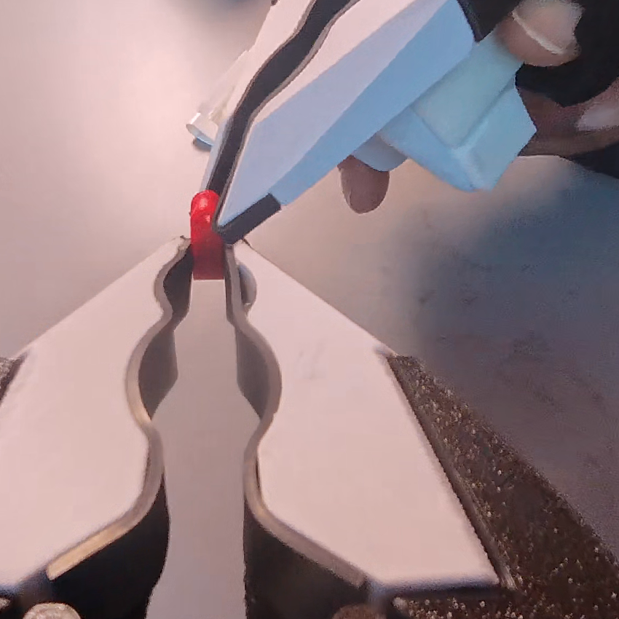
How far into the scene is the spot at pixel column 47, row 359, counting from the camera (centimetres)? 9.1cm
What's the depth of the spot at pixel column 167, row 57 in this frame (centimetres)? 27.7cm
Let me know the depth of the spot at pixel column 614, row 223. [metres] 0.226m
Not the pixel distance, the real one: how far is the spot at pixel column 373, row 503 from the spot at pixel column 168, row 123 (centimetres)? 22.6cm
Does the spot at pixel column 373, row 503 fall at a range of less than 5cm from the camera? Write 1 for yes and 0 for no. 0
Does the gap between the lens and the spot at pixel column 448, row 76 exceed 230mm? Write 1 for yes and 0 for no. 0
